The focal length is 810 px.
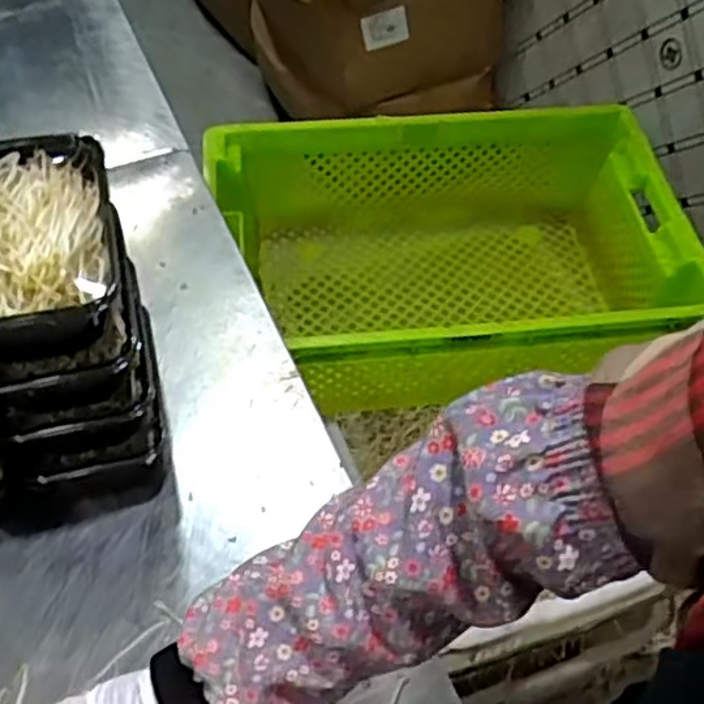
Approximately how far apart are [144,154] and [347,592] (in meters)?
0.78

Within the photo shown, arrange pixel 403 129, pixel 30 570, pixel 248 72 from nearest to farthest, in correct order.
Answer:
pixel 30 570, pixel 403 129, pixel 248 72

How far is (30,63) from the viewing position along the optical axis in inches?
44.38

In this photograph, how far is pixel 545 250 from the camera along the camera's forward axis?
1.26 m

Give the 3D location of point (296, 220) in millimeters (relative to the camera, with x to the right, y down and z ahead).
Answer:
(-86, -202, 1265)

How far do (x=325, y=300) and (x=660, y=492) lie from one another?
88.9cm

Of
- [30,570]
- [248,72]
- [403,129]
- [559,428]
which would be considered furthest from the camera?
[248,72]

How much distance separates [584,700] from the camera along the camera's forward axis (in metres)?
1.35

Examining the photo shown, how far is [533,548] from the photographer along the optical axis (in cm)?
35.5

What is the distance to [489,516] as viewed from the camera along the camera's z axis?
36.2cm

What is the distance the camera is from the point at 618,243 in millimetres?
1152

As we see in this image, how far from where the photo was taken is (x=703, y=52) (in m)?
1.54

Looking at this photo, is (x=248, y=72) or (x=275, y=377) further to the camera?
(x=248, y=72)

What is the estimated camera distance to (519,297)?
119.2cm

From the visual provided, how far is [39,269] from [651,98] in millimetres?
1512

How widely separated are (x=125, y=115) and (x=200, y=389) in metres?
0.49

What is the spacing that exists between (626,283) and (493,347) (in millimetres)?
279

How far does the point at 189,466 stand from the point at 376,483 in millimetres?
334

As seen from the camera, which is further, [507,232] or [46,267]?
[507,232]

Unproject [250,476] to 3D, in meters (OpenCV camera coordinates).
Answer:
(-0.091, 0.112, 0.725)

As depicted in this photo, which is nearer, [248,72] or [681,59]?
[681,59]

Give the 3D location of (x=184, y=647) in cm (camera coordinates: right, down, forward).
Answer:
(-9.4, 16.6, 44.9)

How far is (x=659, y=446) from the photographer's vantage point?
31.3cm
